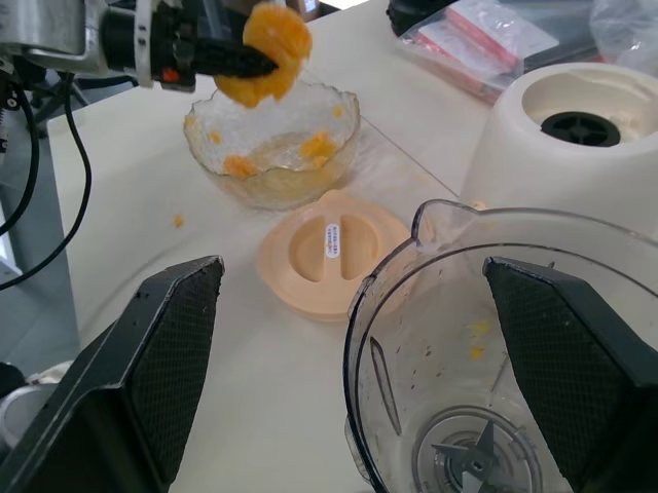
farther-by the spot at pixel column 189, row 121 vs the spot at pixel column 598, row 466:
14.0 inches
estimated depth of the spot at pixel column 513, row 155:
9.9 inches
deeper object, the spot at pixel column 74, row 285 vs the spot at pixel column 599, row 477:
the spot at pixel column 74, row 285
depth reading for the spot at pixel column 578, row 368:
2.6 inches
